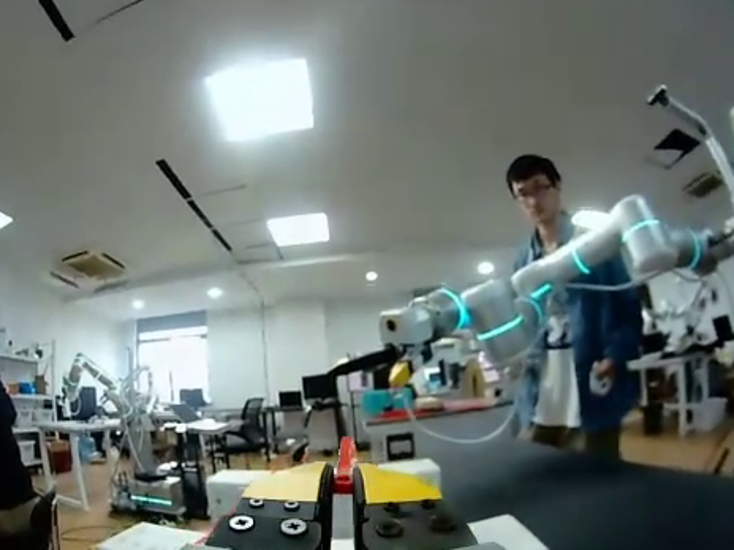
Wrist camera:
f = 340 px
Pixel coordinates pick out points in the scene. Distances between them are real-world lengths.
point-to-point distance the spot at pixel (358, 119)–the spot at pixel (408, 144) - 1.6 feet
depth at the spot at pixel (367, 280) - 16.6 feet
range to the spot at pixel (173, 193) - 8.0 feet
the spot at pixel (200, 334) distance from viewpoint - 15.6 feet
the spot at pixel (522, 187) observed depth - 3.3 feet
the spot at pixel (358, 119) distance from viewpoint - 7.0 feet
